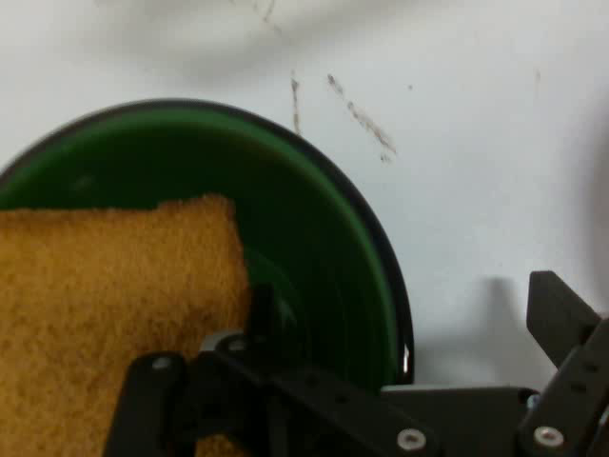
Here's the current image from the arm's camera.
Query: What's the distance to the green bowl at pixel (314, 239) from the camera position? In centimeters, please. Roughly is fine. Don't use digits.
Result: eighteen centimetres
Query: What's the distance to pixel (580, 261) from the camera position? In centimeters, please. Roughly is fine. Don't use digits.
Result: nineteen centimetres
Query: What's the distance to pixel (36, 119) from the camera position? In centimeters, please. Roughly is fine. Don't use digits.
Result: twenty-three centimetres
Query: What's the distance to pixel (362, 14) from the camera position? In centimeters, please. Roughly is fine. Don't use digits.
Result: twenty-two centimetres
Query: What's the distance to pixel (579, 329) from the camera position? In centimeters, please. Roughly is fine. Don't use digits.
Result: fourteen centimetres
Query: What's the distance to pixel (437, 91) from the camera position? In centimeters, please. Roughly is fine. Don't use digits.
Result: twenty-one centimetres
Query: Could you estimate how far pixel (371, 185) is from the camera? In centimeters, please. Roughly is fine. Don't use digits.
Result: twenty-one centimetres
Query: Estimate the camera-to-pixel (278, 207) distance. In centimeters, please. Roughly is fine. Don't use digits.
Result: nineteen centimetres
